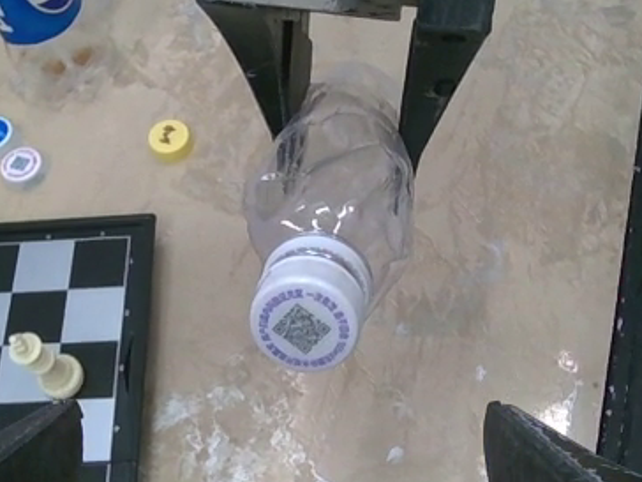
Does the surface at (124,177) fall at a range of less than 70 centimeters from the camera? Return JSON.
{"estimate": true}
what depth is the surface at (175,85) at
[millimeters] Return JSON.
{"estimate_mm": 525}
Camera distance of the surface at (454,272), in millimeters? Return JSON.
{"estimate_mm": 436}
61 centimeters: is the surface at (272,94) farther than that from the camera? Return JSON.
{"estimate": false}
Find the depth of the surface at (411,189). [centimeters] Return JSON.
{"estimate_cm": 26}
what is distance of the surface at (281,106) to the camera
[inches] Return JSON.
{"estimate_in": 11}
